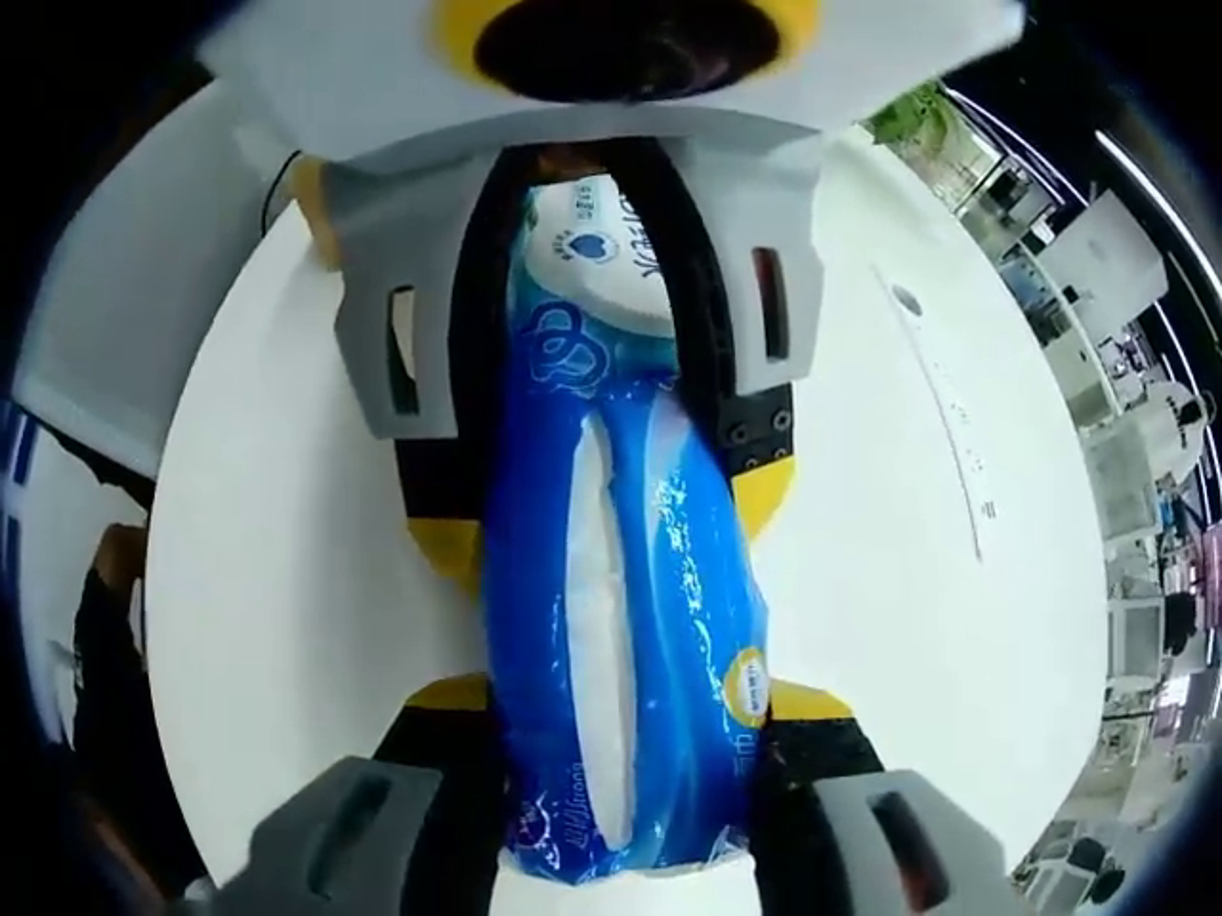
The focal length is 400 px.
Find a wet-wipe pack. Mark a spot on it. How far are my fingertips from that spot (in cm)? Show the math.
Where the fingertips would meet: pixel (661, 657), depth: about 12.8 cm
Wet-wipe pack: pixel (621, 596), depth: about 8.2 cm
Ahead = object depth - fingertip depth = 8.2 - 12.8 = -4.6 cm
Right of the fingertips: about -1.3 cm
Down from the fingertips: about -3.4 cm
Straight-line distance = sqrt(ahead^2 + right^2 + down^2) = sqrt((-4.6)^2 + (-1.3)^2 + (-3.4)^2) = 5.9 cm
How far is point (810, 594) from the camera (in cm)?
17.7
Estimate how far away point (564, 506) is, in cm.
8.6
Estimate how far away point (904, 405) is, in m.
0.237
